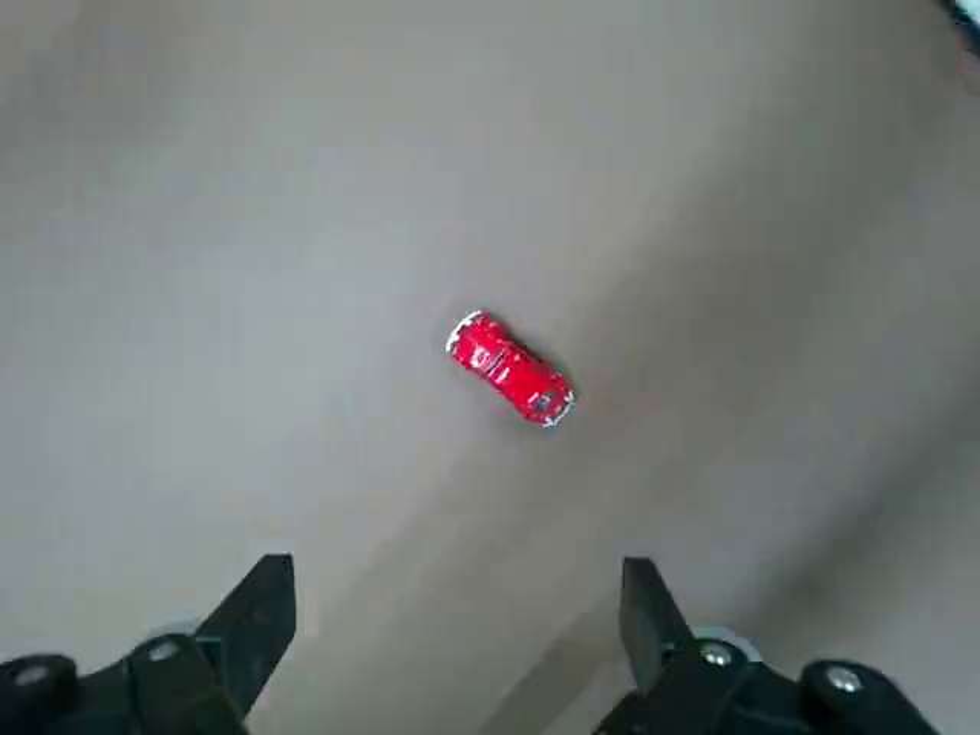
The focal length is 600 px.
How far from the tips of my gripper is the tiny red toy car near column 481, row 343?
=> 338mm
